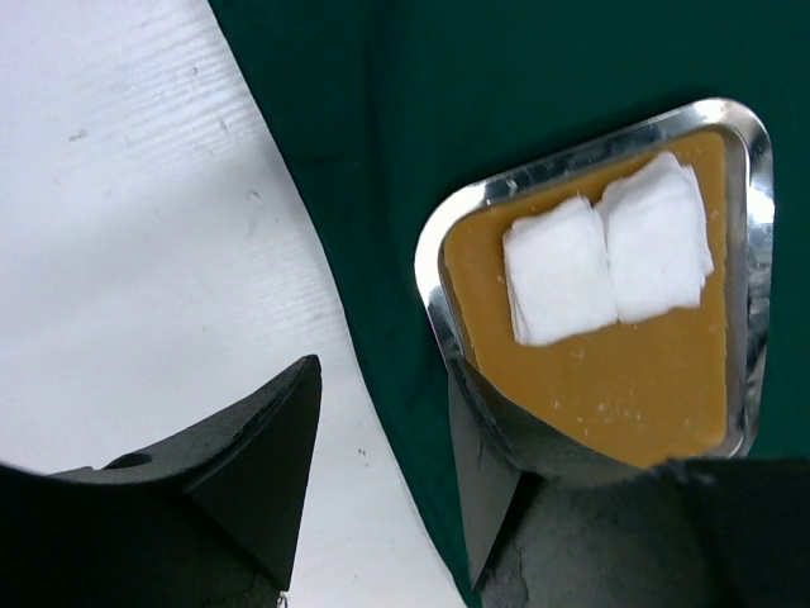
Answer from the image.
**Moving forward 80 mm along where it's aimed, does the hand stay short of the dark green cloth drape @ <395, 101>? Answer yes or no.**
yes

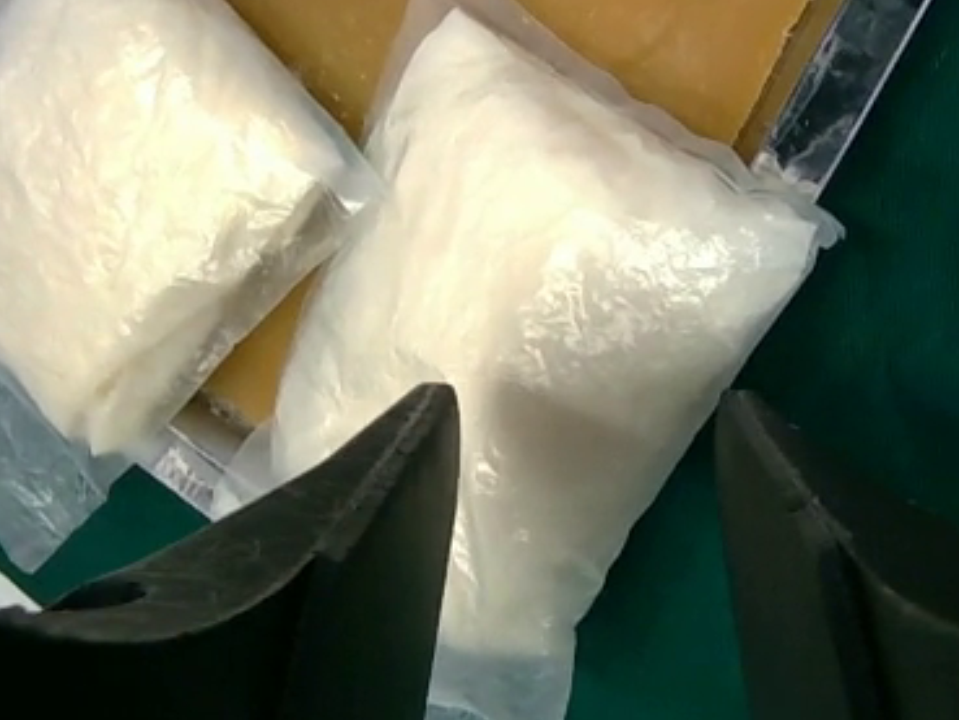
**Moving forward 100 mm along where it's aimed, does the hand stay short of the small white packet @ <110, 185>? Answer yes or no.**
no

